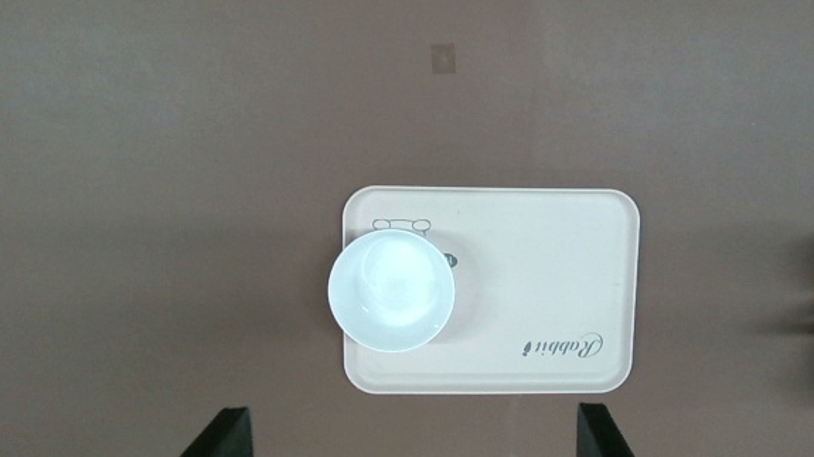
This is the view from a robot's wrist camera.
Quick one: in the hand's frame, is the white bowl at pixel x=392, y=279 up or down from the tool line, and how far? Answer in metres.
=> Go 0.04 m down.
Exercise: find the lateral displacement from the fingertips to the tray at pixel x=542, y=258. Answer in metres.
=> My estimate is 0.10 m to the right.
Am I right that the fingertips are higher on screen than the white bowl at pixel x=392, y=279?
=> No.
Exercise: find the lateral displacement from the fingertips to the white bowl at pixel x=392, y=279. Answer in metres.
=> My estimate is 0.05 m to the left.
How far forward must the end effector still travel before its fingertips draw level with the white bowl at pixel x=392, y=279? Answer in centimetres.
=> I'd say 39 cm.
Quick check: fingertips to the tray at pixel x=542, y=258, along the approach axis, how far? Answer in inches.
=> Roughly 16 in ahead of the tips.
